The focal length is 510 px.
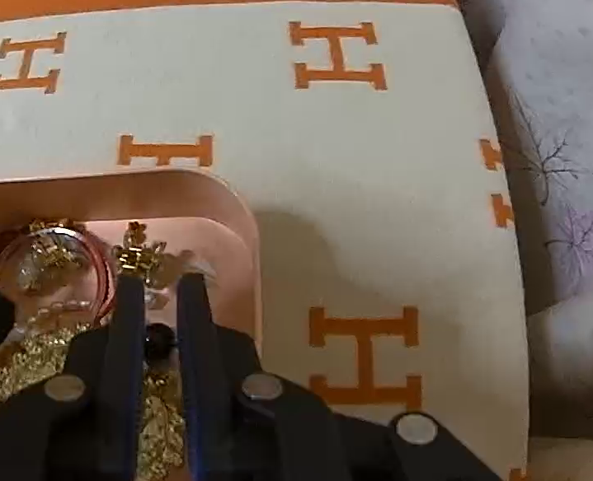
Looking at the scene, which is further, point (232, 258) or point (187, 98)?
point (187, 98)

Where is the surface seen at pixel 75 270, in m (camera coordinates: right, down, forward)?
(-0.094, 0.015, 0.203)

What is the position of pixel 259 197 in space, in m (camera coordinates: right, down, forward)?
(-0.016, -0.019, 0.221)

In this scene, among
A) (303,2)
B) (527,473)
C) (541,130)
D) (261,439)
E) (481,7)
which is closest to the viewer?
(261,439)

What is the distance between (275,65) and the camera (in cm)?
24.3

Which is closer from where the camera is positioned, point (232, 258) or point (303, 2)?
point (232, 258)

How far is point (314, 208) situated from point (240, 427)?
0.147 metres

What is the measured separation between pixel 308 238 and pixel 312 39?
10.7 cm

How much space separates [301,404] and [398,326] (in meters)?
0.129

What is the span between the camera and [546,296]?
1.378 ft

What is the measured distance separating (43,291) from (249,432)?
157 mm

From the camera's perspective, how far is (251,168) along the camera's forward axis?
0.225 meters

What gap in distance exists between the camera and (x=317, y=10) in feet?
0.836

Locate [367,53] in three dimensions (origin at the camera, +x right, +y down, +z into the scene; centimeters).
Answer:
(4.0, -9.3, 24.6)

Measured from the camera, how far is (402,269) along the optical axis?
212mm

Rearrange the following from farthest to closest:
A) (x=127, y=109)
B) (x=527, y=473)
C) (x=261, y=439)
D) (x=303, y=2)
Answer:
(x=303, y=2)
(x=127, y=109)
(x=527, y=473)
(x=261, y=439)

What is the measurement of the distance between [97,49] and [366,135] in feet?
0.500

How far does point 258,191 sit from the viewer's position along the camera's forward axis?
0.222m

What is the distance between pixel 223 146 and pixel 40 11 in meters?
0.157

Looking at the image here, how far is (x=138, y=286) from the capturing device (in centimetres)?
11.1

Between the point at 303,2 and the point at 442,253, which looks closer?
the point at 442,253

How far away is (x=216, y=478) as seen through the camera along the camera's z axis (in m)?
0.073

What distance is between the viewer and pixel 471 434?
0.629ft
